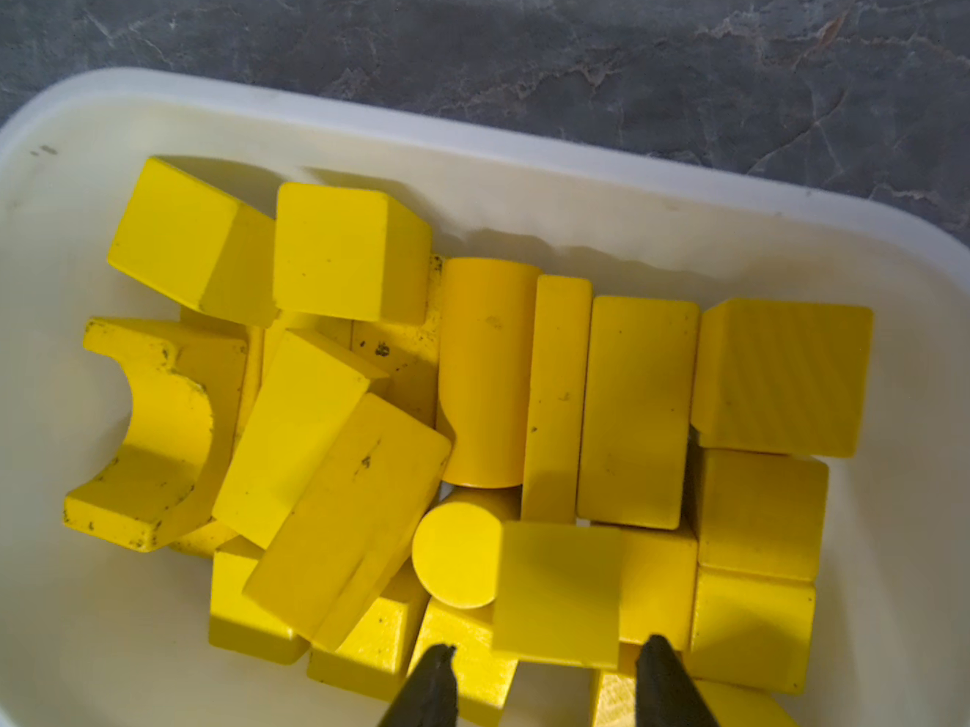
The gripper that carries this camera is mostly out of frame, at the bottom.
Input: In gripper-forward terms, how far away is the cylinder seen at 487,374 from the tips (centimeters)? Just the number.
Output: 6.7
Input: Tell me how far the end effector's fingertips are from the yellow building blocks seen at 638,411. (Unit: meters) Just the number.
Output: 0.068
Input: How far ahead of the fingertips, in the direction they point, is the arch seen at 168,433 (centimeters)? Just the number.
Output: 6.9
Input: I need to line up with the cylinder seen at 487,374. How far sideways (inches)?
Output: left 0.6
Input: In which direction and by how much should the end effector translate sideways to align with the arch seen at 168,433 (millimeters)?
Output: left 116
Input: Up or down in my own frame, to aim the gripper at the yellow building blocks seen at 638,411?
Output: up
